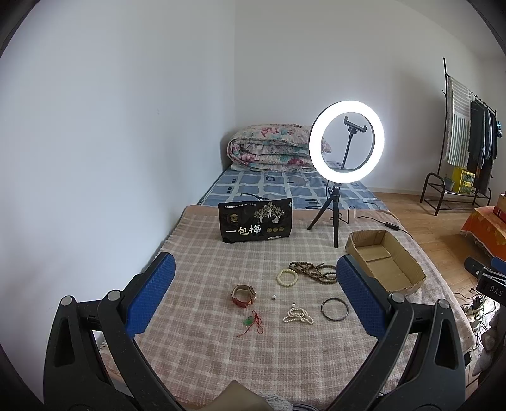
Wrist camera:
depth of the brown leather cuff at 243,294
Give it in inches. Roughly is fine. Somewhere near 18 inches.
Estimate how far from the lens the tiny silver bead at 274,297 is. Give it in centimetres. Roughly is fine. It's about 44 centimetres away.
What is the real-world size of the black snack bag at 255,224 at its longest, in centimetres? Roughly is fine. Probably 24 centimetres.
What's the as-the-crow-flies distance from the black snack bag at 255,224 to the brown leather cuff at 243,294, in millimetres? About 245 millimetres.
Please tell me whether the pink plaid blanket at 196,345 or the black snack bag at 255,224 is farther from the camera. The more distant is the black snack bag.
